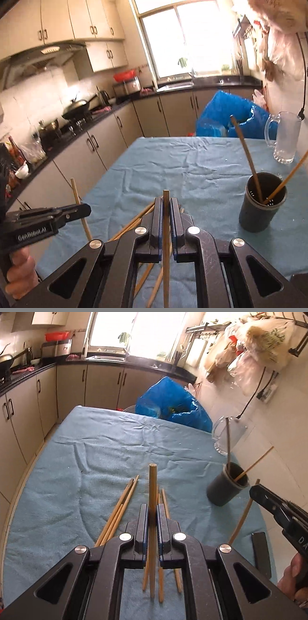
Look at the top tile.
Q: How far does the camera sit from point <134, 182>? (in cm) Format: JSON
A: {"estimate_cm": 44.7}
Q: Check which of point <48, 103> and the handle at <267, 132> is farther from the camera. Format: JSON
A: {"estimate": "point <48, 103>"}
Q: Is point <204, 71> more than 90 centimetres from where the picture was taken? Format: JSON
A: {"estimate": true}
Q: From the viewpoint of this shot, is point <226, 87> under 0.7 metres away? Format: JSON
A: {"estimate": false}
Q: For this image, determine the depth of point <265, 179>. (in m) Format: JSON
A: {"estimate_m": 0.210}
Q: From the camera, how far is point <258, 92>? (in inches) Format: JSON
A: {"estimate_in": 33.5}
